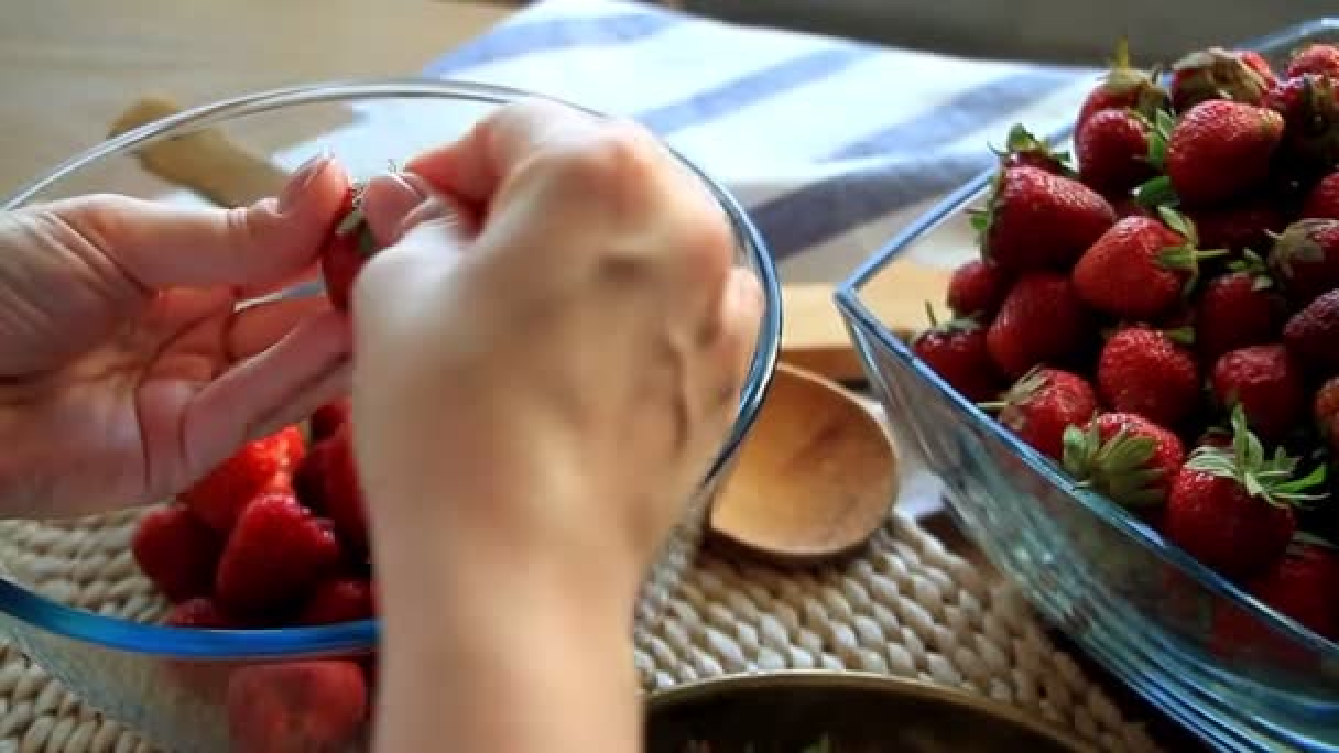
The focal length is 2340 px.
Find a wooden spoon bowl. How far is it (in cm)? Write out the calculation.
Position in the image: (807, 474)
Opposite edges: (760, 555), (853, 395)
Size in pixels = √((853 − 760)² + (555 − 395)²) = 185 px
Real size ≈ 5.7 cm
Distance = focal length × real size ÷ size in pixels = 2340 × 5.7 ÷ 185 = 72.1 cm
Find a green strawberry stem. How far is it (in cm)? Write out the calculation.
Position in the image: (1258, 467)
Opposite edges: (1196, 448), (1324, 496)
Size in pixels = √((1324 − 1196)² + (496 − 448)²) = 137 px
Real size ≈ 3.5 cm
Distance = focal length × real size ÷ size in pixels = 2340 × 3.5 ÷ 137 = 59.8 cm
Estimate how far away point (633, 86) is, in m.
0.933
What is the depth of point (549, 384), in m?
0.441
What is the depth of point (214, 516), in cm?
63.3
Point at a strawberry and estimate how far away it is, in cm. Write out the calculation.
Position in the image: (1236, 503)
Opposite edges: (1188, 551), (1285, 454)
Size in pixels = √((1285 − 1188)² + (551 − 454)²) = 137 px
Real size ≈ 3.4 cm
Distance = focal length × real size ÷ size in pixels = 2340 × 3.4 ÷ 137 = 58.1 cm
